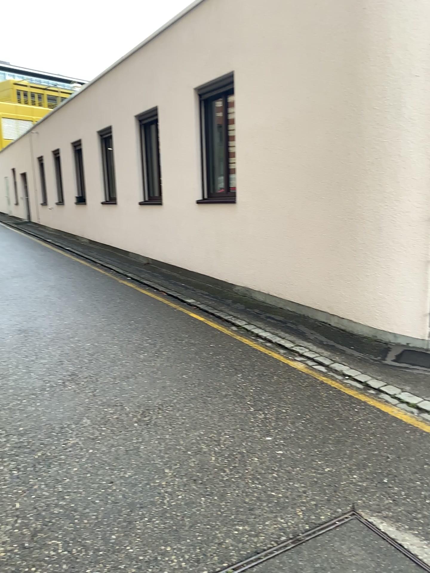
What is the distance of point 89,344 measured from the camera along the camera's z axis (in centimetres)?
470

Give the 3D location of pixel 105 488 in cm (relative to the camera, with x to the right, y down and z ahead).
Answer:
(-57, 109, 249)

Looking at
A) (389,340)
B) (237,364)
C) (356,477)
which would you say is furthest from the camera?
(389,340)

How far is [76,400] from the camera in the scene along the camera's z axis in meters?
3.51

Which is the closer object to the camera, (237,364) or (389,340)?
(237,364)

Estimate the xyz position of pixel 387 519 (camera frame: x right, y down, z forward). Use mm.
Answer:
(836, 1154, 2297)

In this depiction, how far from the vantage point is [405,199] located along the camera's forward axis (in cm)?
450

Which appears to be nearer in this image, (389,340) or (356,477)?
(356,477)

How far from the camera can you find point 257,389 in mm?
3791

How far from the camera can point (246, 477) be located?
2623mm

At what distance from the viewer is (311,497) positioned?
2453mm

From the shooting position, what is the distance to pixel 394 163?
4.51 m

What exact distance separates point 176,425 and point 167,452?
335 millimetres

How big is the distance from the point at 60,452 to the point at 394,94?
13.4ft

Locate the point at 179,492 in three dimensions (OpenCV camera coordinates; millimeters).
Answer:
(-181, 1100, 2467)

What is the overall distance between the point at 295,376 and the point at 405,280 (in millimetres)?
1497

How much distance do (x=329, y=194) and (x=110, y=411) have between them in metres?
3.13

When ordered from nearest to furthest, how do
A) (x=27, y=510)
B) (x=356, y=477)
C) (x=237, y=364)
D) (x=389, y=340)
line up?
(x=27, y=510) → (x=356, y=477) → (x=237, y=364) → (x=389, y=340)

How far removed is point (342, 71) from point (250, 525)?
4236 mm

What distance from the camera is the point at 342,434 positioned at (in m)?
3.10

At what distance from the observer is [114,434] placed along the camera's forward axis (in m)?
3.04

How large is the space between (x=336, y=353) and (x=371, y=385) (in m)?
0.71
